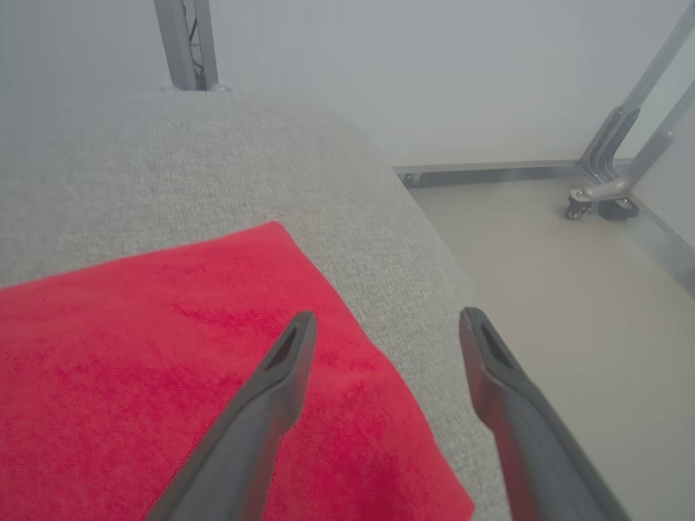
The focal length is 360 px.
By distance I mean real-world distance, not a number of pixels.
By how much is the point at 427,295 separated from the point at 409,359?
0.043 m

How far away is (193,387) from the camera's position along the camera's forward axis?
13.3 cm

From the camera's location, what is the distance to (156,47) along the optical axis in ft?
1.764

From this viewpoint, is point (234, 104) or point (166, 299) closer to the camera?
point (166, 299)

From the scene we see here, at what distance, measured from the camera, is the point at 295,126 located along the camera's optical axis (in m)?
0.295

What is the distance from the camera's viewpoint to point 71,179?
0.213m

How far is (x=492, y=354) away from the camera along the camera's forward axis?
0.277ft

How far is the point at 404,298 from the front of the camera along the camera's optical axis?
18.9 centimetres

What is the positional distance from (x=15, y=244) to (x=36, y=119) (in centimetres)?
12.4

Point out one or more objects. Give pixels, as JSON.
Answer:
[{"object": "grey post", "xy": [183, 43]}]

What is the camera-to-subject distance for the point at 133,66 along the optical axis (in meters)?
0.547

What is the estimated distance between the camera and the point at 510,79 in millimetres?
708

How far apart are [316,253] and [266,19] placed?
499 mm

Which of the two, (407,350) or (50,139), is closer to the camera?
(407,350)

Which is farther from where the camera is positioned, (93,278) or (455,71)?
(455,71)

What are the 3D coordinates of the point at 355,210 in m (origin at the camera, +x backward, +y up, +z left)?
(-0.232, 0.032, -0.005)

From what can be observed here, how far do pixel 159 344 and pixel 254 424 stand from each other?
9.1cm

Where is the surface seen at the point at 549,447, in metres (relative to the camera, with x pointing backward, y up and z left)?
(-0.059, -0.034, -0.037)
